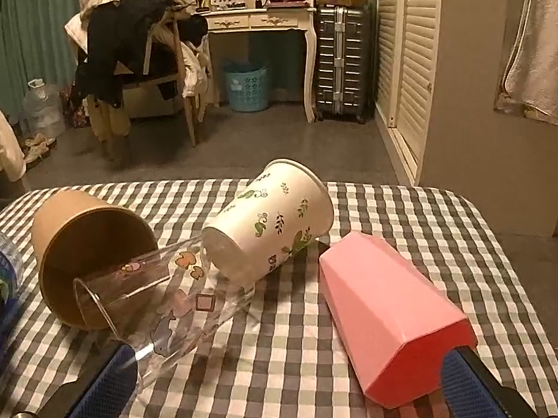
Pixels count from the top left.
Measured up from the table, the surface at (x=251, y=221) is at 0.052 m.
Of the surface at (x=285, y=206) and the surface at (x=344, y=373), the surface at (x=285, y=206) is higher.
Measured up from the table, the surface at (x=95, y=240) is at 0.052 m.
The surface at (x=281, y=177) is 0.065 m above the table.
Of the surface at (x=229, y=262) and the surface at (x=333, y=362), the surface at (x=229, y=262) is higher.
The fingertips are 0.079 m off the table.
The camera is 0.184 m above the table.
